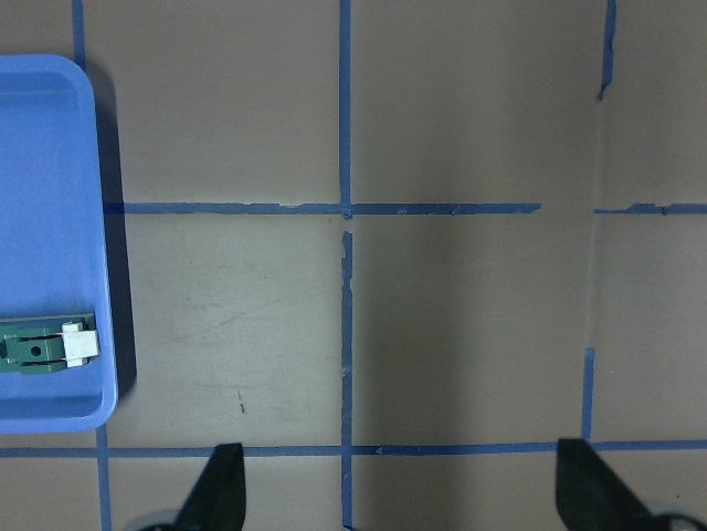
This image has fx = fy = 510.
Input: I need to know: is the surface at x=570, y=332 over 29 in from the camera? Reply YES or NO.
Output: NO
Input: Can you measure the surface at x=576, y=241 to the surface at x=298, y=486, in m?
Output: 0.363 m
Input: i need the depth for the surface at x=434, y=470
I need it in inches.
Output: 20.3 in
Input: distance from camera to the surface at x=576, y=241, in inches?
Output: 19.4 in
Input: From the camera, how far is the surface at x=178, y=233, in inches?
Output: 18.9 in
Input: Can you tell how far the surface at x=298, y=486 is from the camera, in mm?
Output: 513 mm
